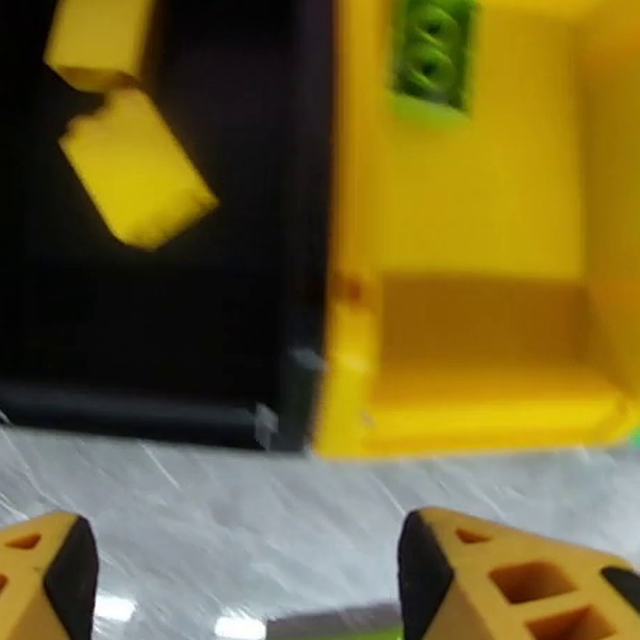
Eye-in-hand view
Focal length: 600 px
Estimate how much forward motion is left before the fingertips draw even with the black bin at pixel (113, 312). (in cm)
Around 12.2 cm.
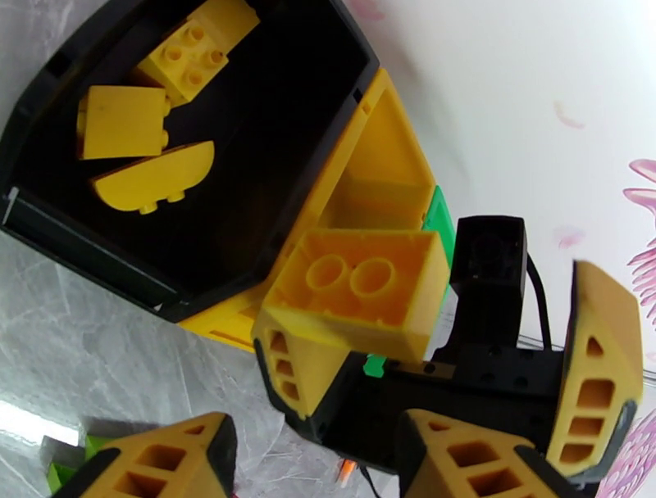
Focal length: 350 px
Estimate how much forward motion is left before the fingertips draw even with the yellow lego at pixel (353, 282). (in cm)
Around 2.6 cm.
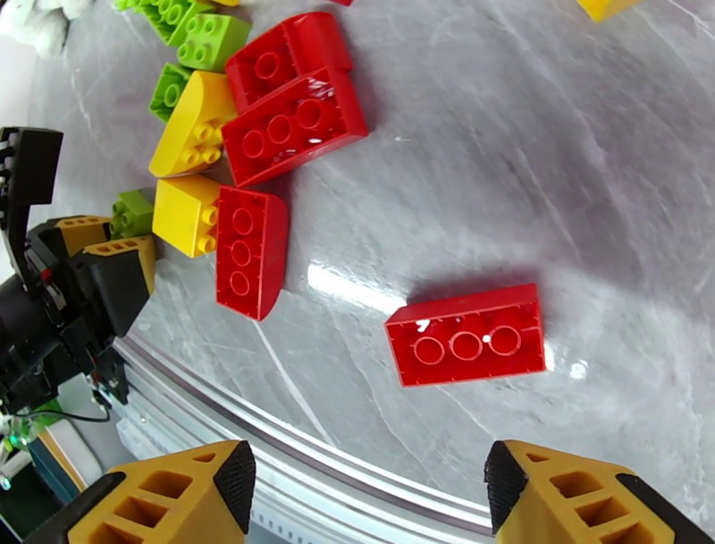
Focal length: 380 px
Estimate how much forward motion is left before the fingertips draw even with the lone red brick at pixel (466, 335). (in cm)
Around 6.4 cm.
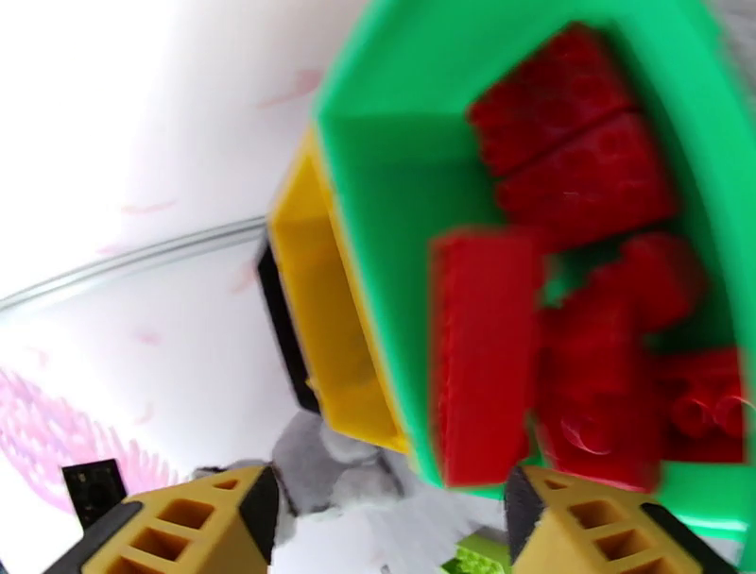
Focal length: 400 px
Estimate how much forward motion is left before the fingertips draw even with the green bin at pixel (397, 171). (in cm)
Around 8.1 cm.
